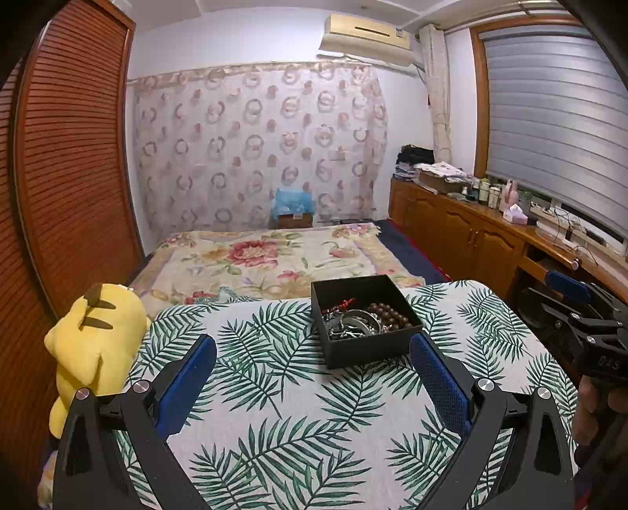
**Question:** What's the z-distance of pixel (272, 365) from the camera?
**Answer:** 0.296 m.

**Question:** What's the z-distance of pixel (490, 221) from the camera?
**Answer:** 1.150 m.

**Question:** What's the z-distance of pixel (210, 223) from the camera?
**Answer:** 2.017 m.

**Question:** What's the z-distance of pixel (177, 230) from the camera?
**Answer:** 1.965 m.

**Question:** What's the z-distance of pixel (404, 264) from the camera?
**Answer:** 1.118 m.

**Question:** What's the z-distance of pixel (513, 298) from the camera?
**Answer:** 1.071 m.

